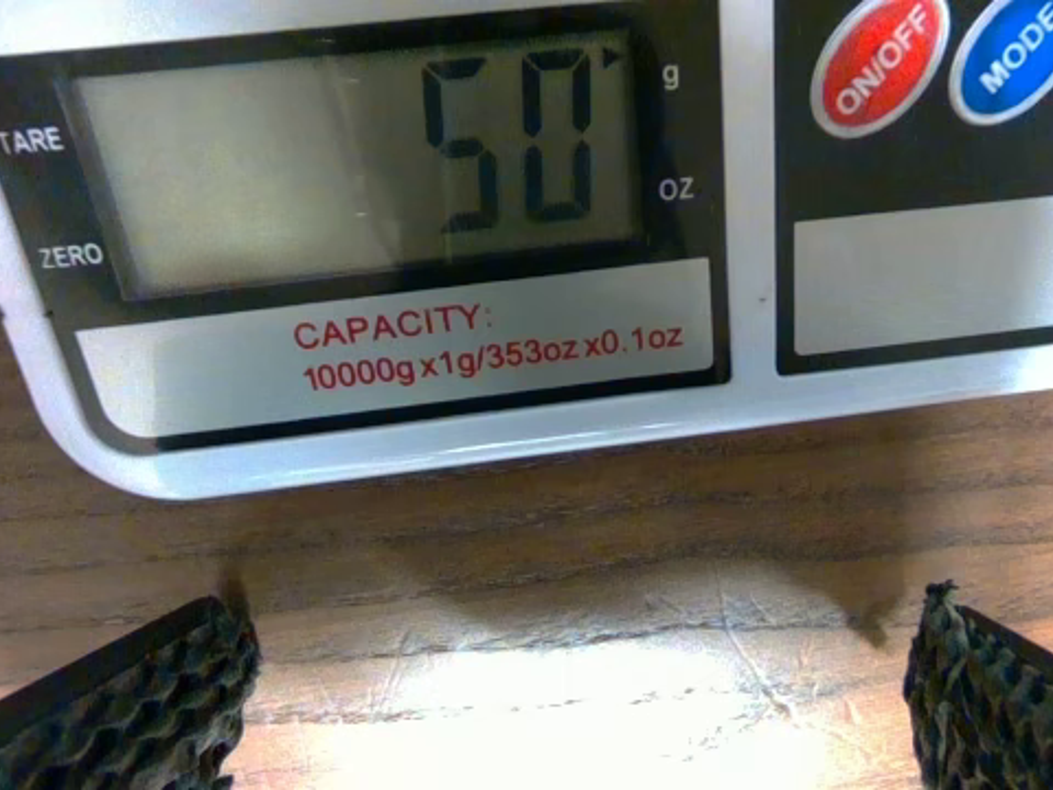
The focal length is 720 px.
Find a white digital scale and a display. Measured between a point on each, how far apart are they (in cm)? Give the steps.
White digital scale: pixel (391, 238), depth ≈ 7.1 cm
Display: pixel (299, 167), depth ≈ 6.8 cm
Offset in the image plane ≈ 1.0 cm
Depth offset = 7.1 − 6.8 = 0.3 cm
Distance = √(offset in the image plane² + depth offset²) = √(1.0² + 0.3²) = 1.0 cm
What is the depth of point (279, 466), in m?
0.078
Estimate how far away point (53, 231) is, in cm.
6.7
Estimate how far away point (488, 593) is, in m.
0.100
